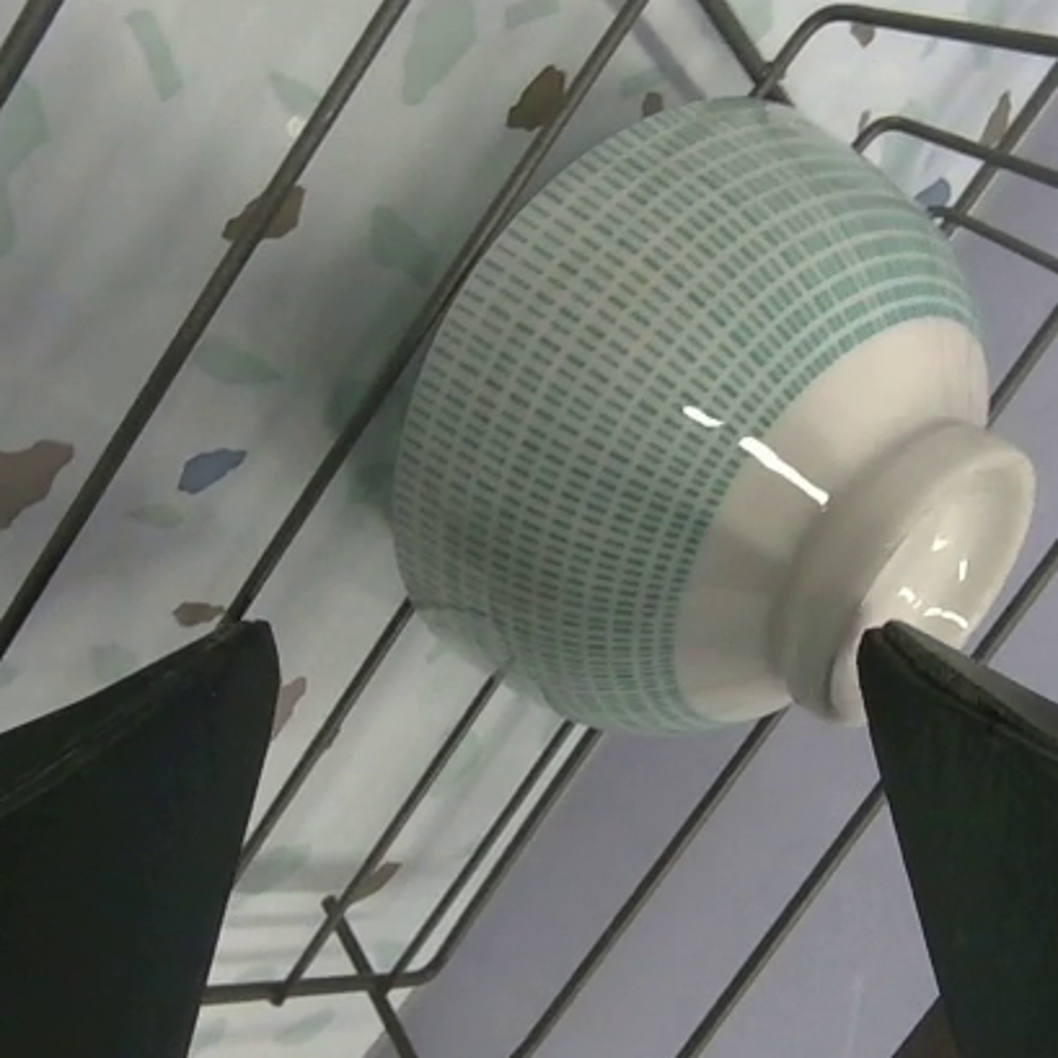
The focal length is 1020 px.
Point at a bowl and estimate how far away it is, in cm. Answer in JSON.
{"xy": [697, 453], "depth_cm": 13.4}
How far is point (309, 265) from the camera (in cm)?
15.4
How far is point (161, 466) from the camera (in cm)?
15.6
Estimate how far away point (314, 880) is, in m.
0.233
